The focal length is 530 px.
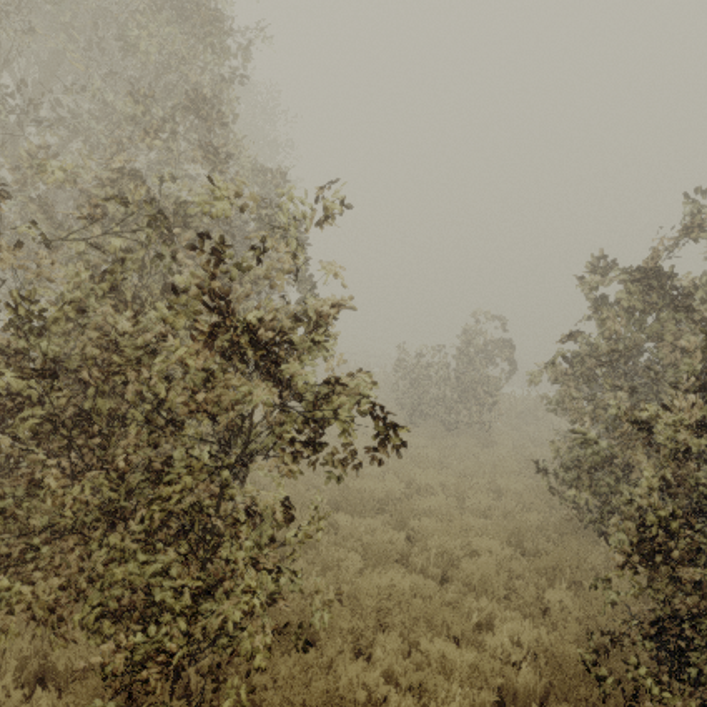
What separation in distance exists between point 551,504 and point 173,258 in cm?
1033

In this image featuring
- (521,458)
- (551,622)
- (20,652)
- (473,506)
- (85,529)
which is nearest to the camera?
(85,529)

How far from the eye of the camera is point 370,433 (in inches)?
657

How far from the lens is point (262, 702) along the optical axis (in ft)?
15.3

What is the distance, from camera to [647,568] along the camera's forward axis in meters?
4.89

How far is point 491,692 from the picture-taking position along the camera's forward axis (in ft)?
17.0

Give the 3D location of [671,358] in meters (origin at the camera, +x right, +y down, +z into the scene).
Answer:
(3.97, 0.06, 6.72)

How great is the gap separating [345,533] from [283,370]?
570cm

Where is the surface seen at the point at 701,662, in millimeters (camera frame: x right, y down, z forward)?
(2815, 2510, 4353)

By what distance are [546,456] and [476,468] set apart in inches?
167

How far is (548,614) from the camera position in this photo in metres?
7.35

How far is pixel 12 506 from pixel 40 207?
4.80 m

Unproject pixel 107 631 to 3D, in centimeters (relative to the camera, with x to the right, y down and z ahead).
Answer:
(-171, 193, 368)

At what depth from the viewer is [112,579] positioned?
12.2 ft

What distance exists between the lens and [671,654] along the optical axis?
15.9ft

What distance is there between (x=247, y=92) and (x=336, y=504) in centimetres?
1961

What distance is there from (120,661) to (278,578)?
3.94 feet

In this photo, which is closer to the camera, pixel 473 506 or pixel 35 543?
pixel 35 543

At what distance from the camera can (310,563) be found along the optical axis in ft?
26.1

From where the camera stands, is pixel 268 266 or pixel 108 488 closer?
pixel 268 266

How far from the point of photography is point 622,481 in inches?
299

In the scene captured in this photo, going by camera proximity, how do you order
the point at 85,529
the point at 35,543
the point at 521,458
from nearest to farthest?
the point at 35,543 < the point at 85,529 < the point at 521,458

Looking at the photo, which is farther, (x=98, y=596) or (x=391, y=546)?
(x=391, y=546)
